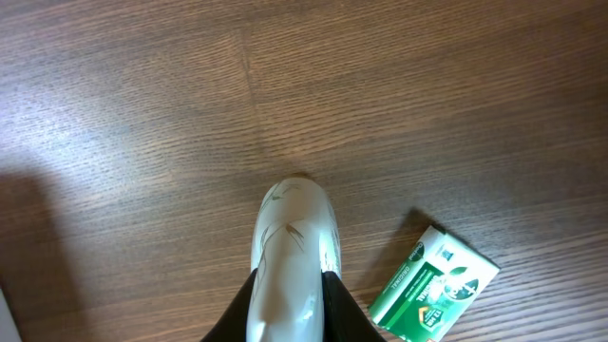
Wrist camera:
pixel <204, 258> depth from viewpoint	0.251 meters.
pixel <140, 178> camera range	0.242 meters.
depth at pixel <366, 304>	0.256 meters.
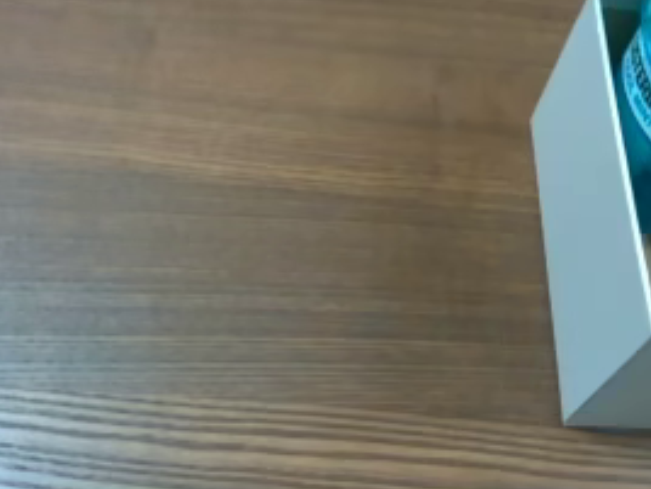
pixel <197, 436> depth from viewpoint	0.342 meters.
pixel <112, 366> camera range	0.356 meters.
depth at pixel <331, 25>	0.477 meters.
